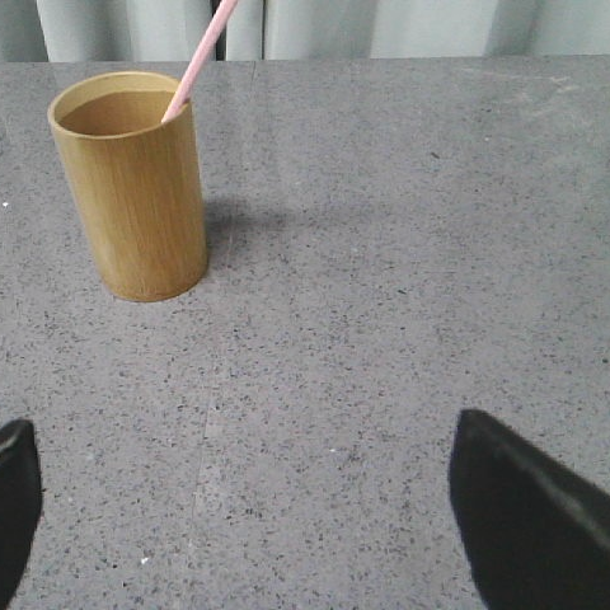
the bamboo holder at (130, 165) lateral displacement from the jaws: Left: 6.8 centimeters
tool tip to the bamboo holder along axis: 25.3 centimeters
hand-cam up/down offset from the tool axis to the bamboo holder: Up: 1.3 centimeters
